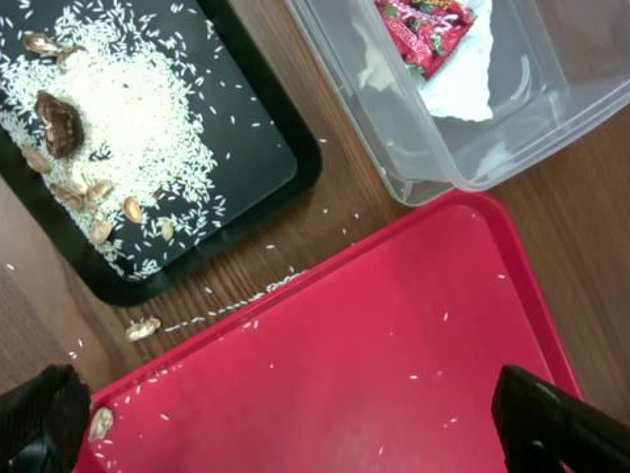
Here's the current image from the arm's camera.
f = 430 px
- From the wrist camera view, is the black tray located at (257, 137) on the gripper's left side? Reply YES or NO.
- YES
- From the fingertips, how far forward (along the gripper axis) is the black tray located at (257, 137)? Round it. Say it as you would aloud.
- Ten inches
